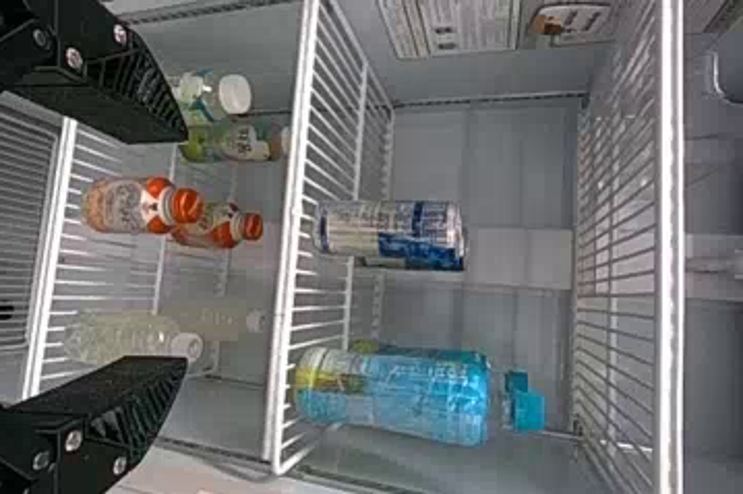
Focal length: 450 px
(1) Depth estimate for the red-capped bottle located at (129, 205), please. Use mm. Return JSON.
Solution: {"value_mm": 475}
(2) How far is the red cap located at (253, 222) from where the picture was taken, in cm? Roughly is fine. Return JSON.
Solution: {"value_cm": 62}
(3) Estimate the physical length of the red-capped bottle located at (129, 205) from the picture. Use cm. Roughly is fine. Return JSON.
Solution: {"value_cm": 13}
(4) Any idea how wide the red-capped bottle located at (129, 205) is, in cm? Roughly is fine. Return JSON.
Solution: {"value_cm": 6}
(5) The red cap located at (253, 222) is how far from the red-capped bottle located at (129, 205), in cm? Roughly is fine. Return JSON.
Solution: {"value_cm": 18}
